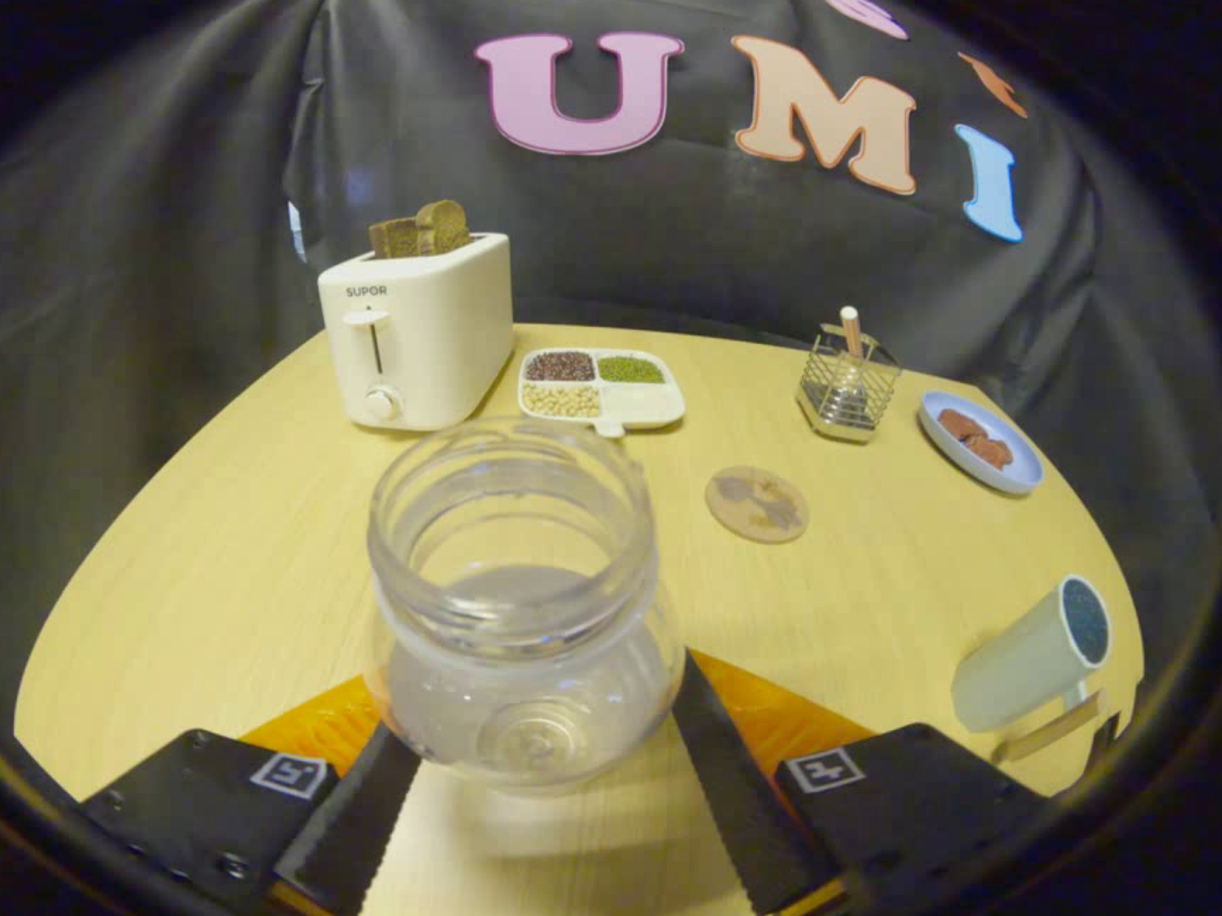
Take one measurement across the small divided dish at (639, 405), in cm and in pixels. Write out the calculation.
Physical size ≈ 15.0 cm
Edge pixels: (517, 392), (680, 392)
Size in the image = 680 − 517 = 163 px
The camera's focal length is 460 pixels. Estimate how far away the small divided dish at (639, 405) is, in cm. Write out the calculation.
Distance from the camera = focal length × physical size ÷ size in the image = 460 × 15.0 ÷ 163 = 42.3 cm
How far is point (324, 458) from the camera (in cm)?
34.5
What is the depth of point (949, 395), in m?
0.461
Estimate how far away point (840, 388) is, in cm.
36.5
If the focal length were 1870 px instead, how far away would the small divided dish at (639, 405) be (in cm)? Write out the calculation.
Distance from the camera = focal length × physical size ÷ size in the image = 1870 × 15.0 ÷ 163 = 172.1 cm
